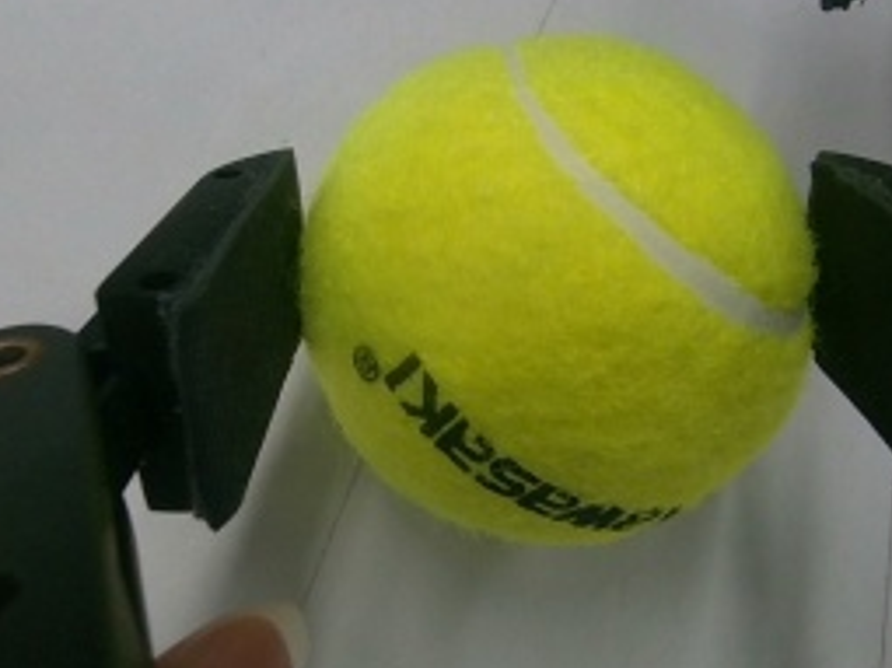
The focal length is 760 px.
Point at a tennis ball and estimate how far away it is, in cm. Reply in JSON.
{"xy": [557, 243], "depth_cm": 6.8}
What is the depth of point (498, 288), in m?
0.068
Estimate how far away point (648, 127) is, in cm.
7.3
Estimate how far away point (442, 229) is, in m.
0.070
